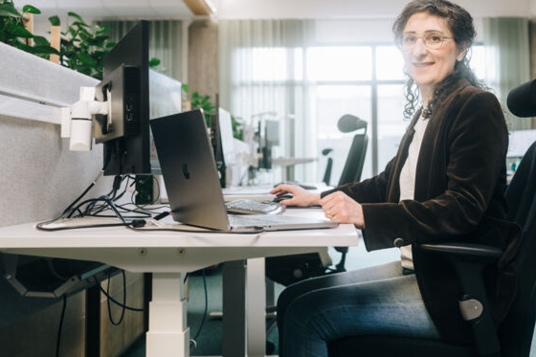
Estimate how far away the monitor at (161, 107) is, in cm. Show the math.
Edge pixels: (157, 71), (157, 175)
Actual span ≈ 36.5 cm
Span in the image = 175 - 71 = 104 px
Focal length ≈ 470 px
Distance = focal length · actual span / span in the image = 470 · 36.5 / 104 = 165.0 cm
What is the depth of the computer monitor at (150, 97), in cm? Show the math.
Edge pixels: (139, 20), (139, 175)
Actual span ≈ 36.3 cm
Span in the image = 175 - 20 = 155 px
Distance = focal length · actual span / span in the image = 470 · 36.3 / 155 = 110.1 cm
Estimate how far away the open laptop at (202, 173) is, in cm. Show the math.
Edge pixels: (150, 120), (337, 225)
Actual span ≈ 40.0 cm
Span in the image = √((337 - 150)² + (225 - 120)²) = 214 px
Distance = focal length · actual span / span in the image = 470 · 40.0 / 214 = 87.9 cm
